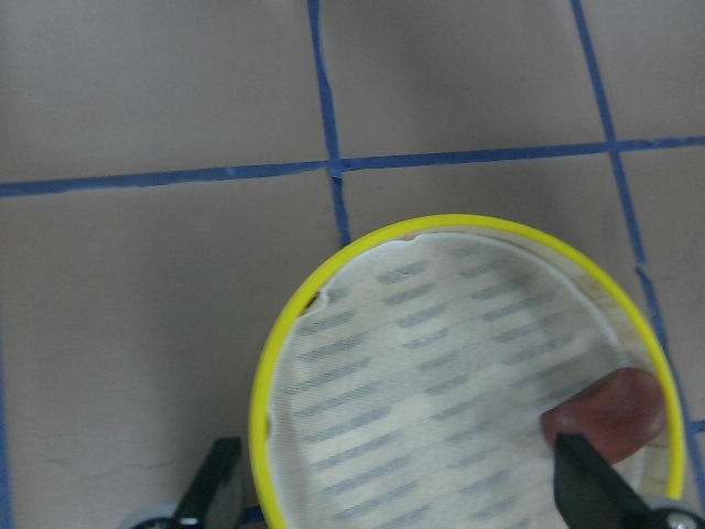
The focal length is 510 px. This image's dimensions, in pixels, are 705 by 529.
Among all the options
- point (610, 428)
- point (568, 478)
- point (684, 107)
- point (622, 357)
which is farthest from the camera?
point (684, 107)

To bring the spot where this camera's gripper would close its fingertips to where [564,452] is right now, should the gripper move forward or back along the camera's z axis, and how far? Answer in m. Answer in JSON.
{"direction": "back", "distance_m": 0.020}

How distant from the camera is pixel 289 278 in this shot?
1.230ft

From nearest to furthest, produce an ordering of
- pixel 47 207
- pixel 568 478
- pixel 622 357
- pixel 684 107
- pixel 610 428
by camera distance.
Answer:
1. pixel 568 478
2. pixel 610 428
3. pixel 622 357
4. pixel 47 207
5. pixel 684 107

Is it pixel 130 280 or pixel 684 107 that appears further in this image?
pixel 684 107

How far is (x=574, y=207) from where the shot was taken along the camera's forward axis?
422 mm

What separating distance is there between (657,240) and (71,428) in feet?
1.536

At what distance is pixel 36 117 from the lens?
1.203ft

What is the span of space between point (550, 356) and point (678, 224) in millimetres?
227

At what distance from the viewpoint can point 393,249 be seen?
290 millimetres

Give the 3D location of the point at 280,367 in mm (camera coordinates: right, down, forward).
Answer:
(-41, 55, 279)

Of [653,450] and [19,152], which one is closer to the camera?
[653,450]

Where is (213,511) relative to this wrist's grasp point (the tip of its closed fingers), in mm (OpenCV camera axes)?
(-45, -1, -44)

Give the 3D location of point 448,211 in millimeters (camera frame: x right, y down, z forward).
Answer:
(74, -44, 404)

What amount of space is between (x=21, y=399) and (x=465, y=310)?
293 mm

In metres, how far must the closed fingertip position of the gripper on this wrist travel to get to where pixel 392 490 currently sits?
0.131

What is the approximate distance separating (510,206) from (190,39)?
0.285 m

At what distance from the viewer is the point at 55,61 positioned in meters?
0.377

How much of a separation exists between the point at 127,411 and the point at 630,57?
1.659ft

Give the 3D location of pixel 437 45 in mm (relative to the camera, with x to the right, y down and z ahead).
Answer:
(69, -185, 429)

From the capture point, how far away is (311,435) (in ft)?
0.903

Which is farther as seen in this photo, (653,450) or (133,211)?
(133,211)

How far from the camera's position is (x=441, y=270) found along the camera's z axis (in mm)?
302

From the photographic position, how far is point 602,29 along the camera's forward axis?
0.460 metres

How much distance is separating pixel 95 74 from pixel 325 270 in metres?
0.254

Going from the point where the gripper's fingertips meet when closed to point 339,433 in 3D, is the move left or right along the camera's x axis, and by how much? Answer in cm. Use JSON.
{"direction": "left", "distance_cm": 2.1}

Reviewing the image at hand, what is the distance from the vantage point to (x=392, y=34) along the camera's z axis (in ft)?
1.393
